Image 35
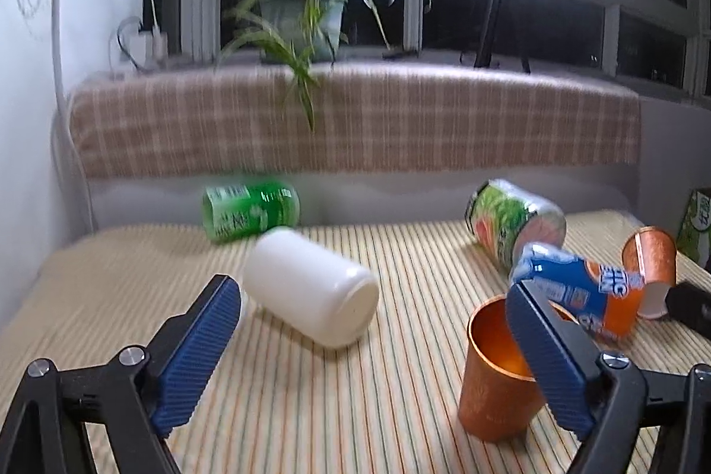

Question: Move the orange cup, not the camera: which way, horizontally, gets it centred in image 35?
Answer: Left

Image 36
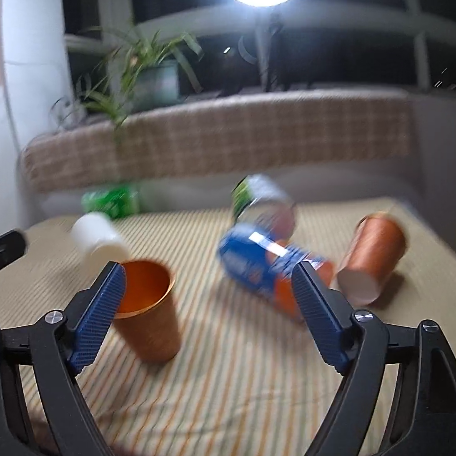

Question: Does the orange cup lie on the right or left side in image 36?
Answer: Left

